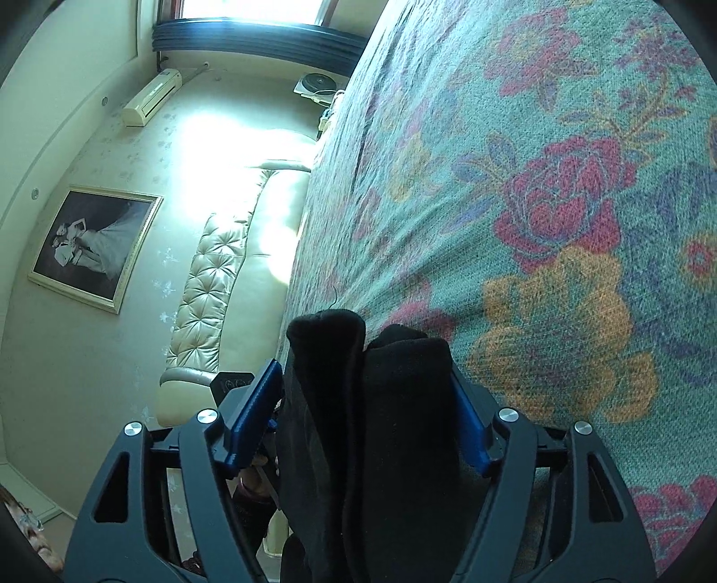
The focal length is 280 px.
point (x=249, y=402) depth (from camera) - 8.3 cm
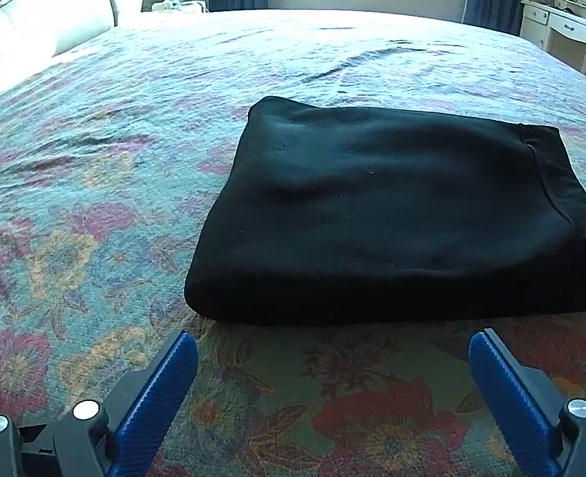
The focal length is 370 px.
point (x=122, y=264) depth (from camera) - 26.1 cm
